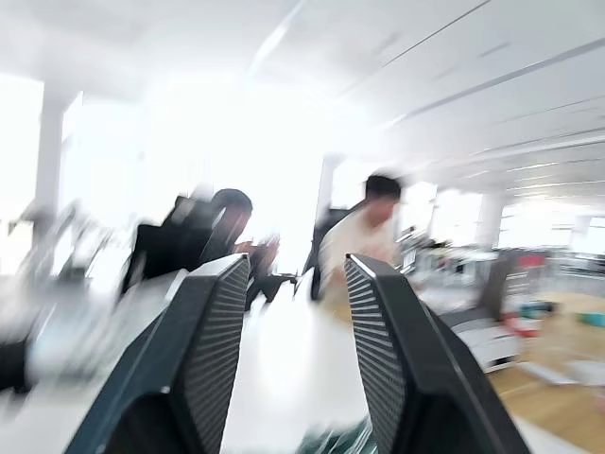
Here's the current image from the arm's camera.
The scene depth at the spot at (184, 302) is 7cm.
The spot at (181, 304) is at a depth of 7cm.
From the viewpoint of this photo, the spot at (392, 316) is 6cm away.
Measured from the camera, the spot at (377, 268) is 8cm away.
From the lens, the spot at (442, 328) is about 6cm away.
The spot at (225, 380) is at a depth of 7cm.
From the viewpoint of this photo, the spot at (475, 369) is 6cm away.
From the spot at (184, 302) to the spot at (442, 328) it is 6cm.
